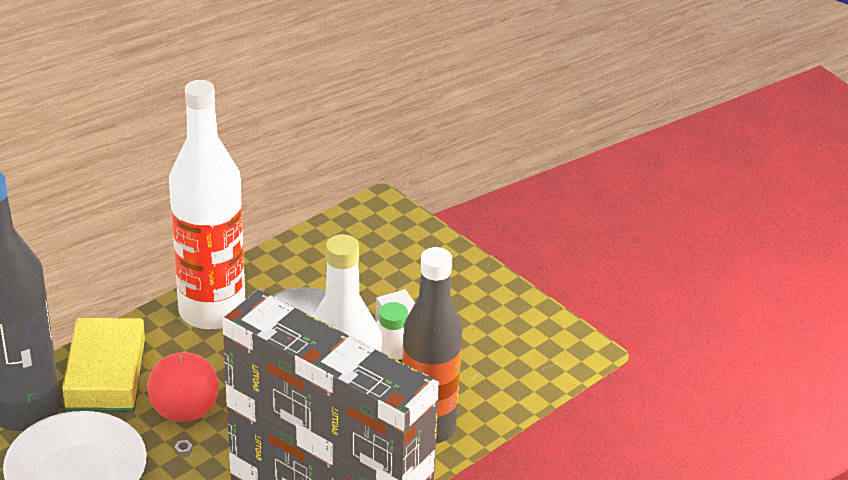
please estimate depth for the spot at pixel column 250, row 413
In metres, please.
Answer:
1.58
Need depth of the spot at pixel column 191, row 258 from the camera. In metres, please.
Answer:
1.88
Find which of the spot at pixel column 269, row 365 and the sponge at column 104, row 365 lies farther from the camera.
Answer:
sponge at column 104, row 365
